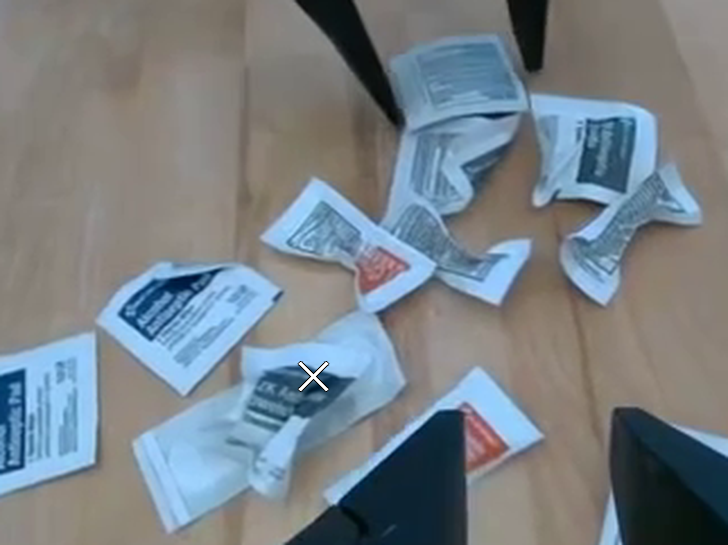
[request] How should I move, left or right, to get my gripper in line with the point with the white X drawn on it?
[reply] Left
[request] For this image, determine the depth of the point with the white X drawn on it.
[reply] 23 centimeters
